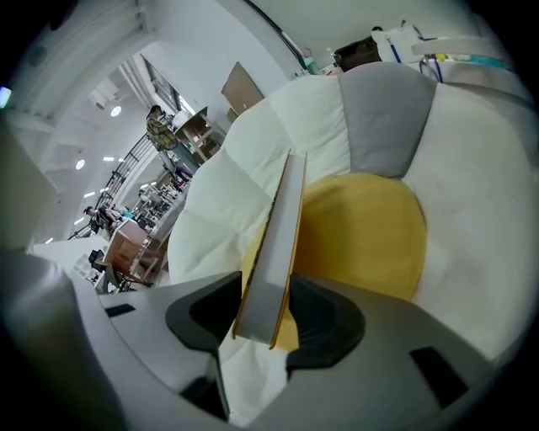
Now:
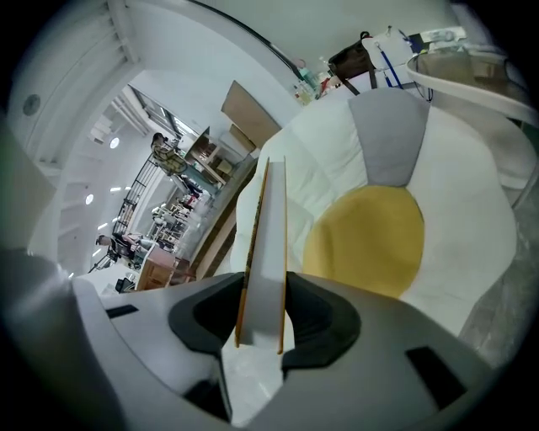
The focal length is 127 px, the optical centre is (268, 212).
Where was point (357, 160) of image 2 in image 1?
[339, 140]
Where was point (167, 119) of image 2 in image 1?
[172, 95]
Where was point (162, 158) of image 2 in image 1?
[155, 132]
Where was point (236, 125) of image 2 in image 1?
[233, 110]
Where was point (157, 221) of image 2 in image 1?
[143, 199]
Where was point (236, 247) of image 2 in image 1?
[178, 225]
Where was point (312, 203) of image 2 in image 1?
[275, 186]
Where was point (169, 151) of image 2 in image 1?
[163, 126]
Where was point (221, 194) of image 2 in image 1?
hidden
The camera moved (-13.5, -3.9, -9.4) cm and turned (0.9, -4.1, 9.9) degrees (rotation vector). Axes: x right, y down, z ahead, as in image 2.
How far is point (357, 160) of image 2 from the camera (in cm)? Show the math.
Match in image 1: (339, 140)
Lens distortion: too large to triangulate
Estimated depth ≈ 37.8 cm
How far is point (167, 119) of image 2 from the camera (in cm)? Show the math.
Match in image 1: (172, 95)
Lens distortion: too large to triangulate
Estimated depth ≈ 299.0 cm
